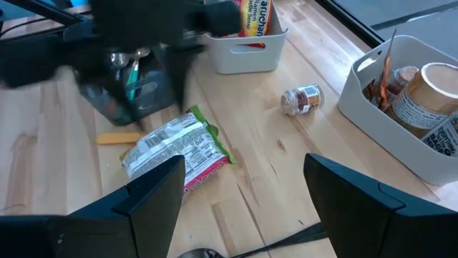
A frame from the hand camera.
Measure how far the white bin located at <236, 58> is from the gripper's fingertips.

Around 0.318 m, I'd say.

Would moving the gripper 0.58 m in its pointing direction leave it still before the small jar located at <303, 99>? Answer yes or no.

no

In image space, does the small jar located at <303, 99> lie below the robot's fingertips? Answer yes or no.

No.

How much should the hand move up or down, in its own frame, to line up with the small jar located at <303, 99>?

The up/down offset of the small jar located at <303, 99> from the tool axis, in the gripper's frame, is 0.028 m down.

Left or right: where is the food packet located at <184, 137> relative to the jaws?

The answer is left.

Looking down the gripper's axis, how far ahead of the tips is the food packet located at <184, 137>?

0.185 m.

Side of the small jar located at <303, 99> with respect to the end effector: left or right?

Right, that's it.

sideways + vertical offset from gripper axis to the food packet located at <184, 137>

You'd move 0.067 m to the left and 0.063 m down.

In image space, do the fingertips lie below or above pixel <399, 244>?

In the image, the fingertips are above pixel <399, 244>.

